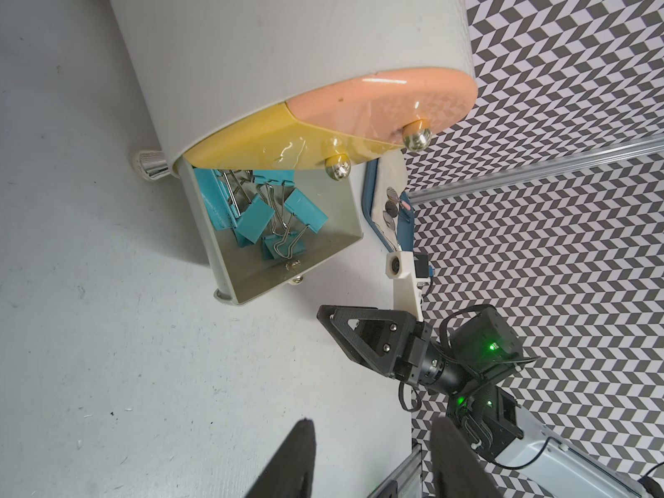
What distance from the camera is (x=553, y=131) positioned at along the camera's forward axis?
0.646 meters

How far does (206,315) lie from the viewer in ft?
0.940

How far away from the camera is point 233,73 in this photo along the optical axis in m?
0.145

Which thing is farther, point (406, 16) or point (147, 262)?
point (147, 262)

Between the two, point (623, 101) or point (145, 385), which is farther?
point (623, 101)

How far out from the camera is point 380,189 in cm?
66.7

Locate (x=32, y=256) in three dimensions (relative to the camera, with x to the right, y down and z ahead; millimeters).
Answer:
(-190, 5, 195)

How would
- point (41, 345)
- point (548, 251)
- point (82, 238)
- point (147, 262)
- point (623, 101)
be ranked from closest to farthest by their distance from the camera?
point (41, 345) < point (82, 238) < point (147, 262) < point (623, 101) < point (548, 251)

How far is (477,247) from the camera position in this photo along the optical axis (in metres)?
0.819

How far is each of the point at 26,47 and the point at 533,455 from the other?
0.575 metres

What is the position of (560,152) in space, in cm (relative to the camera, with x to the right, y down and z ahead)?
(61.1, -24.3, 70.7)

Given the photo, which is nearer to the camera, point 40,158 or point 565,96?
point 40,158

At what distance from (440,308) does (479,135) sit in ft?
1.539

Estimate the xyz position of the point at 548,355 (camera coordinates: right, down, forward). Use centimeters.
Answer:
(56.2, 25.8, 66.7)

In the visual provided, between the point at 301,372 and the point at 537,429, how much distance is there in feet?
1.003

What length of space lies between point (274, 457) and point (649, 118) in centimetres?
95.9

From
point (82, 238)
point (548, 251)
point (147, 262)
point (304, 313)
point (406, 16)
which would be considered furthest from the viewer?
point (548, 251)

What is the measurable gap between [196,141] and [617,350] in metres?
0.914

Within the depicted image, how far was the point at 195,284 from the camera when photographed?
0.925 ft

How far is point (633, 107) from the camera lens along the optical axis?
1.854 feet

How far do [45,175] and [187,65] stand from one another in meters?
0.132

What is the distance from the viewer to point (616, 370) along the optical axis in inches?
23.22

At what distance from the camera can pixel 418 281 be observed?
0.332 metres
